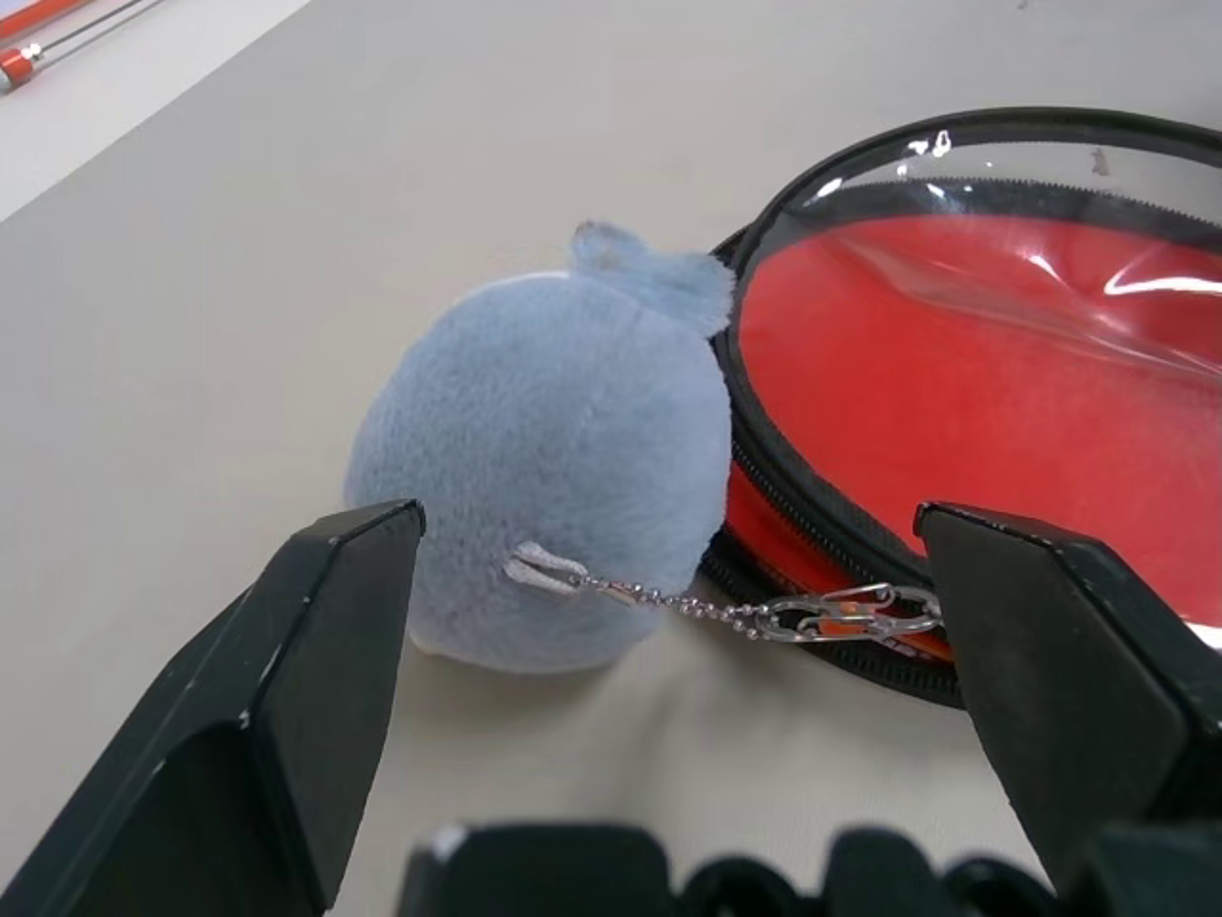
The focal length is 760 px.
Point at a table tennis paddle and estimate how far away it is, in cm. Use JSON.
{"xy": [1032, 363], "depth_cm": 18.9}
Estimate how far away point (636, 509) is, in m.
0.129
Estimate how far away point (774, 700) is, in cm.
16.9
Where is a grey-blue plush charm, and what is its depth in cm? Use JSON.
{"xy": [545, 497], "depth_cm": 12.6}
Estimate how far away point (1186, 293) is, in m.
0.198
